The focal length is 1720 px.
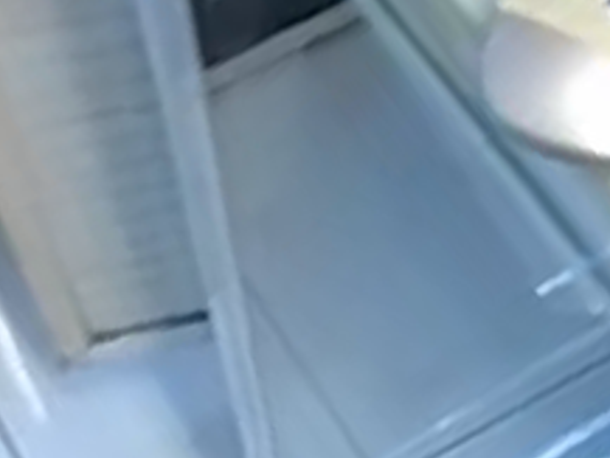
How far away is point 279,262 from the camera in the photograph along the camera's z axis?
3.596 feet

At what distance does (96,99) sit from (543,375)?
1.157ft

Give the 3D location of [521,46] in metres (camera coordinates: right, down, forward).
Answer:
(0.051, -0.043, 0.403)

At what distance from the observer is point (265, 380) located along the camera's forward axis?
1154 mm

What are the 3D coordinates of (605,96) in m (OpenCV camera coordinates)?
(0.070, -0.031, 0.396)

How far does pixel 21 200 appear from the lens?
4.087 ft

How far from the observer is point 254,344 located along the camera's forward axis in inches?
44.97

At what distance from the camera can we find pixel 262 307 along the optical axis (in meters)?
1.12

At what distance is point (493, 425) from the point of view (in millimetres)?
1247

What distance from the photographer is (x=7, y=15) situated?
1053 mm

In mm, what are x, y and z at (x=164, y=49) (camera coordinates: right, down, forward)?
(-76, -99, 948)

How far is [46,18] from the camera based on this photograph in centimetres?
105.2

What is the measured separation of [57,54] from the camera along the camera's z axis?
3.556 ft
